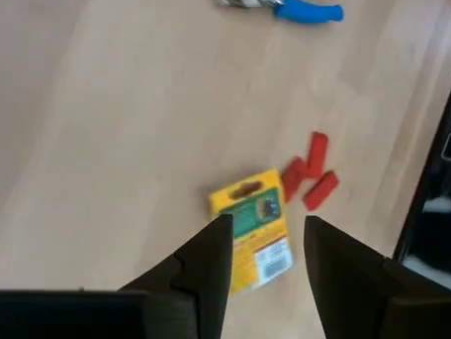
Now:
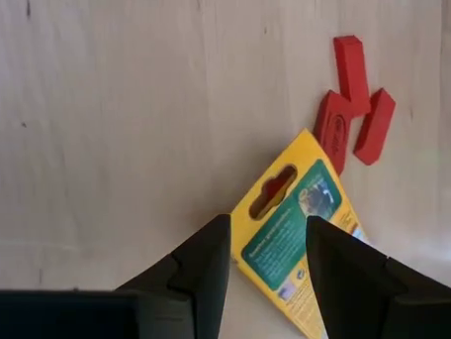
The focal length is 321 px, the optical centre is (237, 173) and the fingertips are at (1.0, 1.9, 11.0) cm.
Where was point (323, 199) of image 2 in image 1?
[269, 209]
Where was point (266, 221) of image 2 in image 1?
[236, 202]
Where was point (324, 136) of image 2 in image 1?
[286, 178]
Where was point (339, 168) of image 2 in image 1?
[287, 199]
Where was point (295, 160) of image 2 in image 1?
[264, 180]
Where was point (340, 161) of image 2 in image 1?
[289, 195]
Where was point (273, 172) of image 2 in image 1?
[250, 180]
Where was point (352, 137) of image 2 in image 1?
[304, 188]
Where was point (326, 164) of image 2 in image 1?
[279, 191]
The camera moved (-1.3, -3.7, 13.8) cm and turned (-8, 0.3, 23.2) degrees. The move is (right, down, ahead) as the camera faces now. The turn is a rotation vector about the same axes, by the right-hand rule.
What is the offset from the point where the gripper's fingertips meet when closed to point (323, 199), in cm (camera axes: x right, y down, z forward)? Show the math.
Same point in image 1: (269, 209)
Lens distortion: small
Without the rotation = (269, 209) rotated by (8, -0.3, -23.2) degrees = (270, 150)
Parallax in x = 270 - 323 = -53 px
Pixels from centre = 270 - 237 = 33 px
Depth = (focal length * move right - pixels from centre * move ahead) / parallax = (321 * (-1.3) - 33 * 13.8) / (-53) = (-417.3 - 455.4) / (-53) = -872.7 / (-53) = 16.5 cm
Right of the camera = (x - centre x) * depth / focal length = (323 - 237) * 16.5 / 321 = 4.4 cm
Down from the camera = (y - centre y) * depth / focal length = (199 - 173) * 16.5 / 321 = 1.3 cm
Offset = (right, down, depth) - fingertips = (4.4, 1.3, 16.5) - (1.0, 1.9, 11.0) = (3.4, -0.6, 5.5) cm
If I closed now, would that point be between the fingertips? no
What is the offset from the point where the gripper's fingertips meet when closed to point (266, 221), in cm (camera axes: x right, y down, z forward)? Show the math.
Same point in image 1: (236, 202)
Lens distortion: small
Without the rotation = (236, 202) rotated by (8, -0.3, -23.2) degrees = (237, 157)
Parallax in y = 157 - 221 = -64 px
Pixels from centre = 157 - 173 = -16 px
Depth = (focal length * move down - pixels from centre * move ahead) / parallax = (321 * (-3.7) - (-16) * 13.8) / (-64) = (-1187.7 - (-220.8)) / (-64) = -966.9 / (-64) = 15.1 cm
Right of the camera = (x - centre x) * depth / focal length = (266 - 237) * 15.1 / 321 = 1.4 cm
Down from the camera = (y - centre y) * depth / focal length = (221 - 173) * 15.1 / 321 = 2.3 cm
Offset = (right, down, depth) - fingertips = (1.4, 2.3, 15.1) - (1.0, 1.9, 11.0) = (0.4, 0.4, 4.1) cm
If I closed now, would that point be between the fingertips? no
